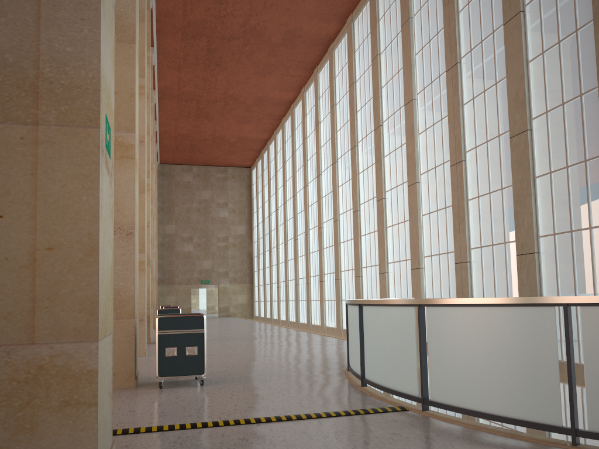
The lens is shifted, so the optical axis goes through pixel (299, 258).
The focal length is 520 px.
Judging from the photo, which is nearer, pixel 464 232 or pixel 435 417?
pixel 435 417

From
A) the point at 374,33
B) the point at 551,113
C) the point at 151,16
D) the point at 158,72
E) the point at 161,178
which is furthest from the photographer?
the point at 161,178

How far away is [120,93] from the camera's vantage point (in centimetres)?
1157

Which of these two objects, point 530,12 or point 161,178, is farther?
point 161,178

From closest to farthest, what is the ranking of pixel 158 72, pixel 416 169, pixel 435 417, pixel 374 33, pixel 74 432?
pixel 74 432, pixel 435 417, pixel 416 169, pixel 374 33, pixel 158 72

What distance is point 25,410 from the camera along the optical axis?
468 centimetres

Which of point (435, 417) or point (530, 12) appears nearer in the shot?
point (435, 417)

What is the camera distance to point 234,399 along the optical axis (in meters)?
9.51

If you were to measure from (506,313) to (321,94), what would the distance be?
29.8 metres

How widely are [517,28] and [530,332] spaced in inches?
471

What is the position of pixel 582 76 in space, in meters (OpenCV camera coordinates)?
(7.06, -4.54, 12.93)

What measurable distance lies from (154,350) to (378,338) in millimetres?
12455

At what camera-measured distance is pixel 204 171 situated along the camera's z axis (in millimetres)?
59196

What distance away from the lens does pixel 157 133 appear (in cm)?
4766

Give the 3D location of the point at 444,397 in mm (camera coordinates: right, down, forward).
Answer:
(2160, 2064, 7690)

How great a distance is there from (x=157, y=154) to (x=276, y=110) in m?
17.7

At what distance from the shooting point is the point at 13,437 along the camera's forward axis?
4644mm

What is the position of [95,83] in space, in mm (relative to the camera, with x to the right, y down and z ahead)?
(-2005, -1719, 5077)

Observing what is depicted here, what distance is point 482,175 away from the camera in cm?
1698

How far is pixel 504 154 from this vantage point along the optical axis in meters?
15.9

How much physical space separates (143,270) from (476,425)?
43.5 ft

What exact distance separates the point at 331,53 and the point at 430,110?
13.5 m

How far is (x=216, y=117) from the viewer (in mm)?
43929
